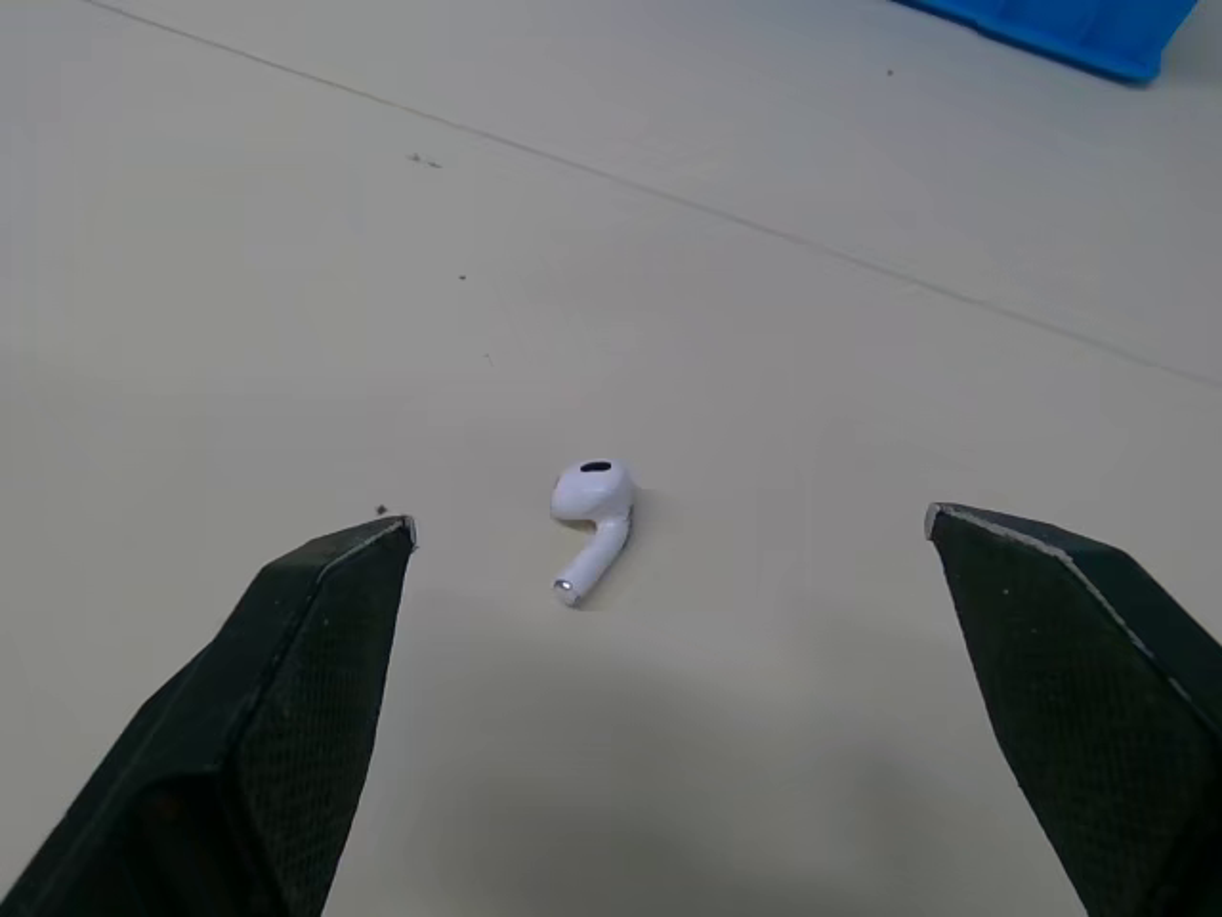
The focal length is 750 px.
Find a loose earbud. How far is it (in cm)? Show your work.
Location: (592, 514)
Edge pixels: (592, 461), (592, 589)
Apparent span = 589 - 461 = 128 px
Real span ≈ 2.7 cm
Distance = focal length × real span / apparent span = 750 × 2.7 / 128 = 15.8 cm
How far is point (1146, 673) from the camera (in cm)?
6.2
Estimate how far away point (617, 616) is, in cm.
15.4
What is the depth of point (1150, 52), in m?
0.36
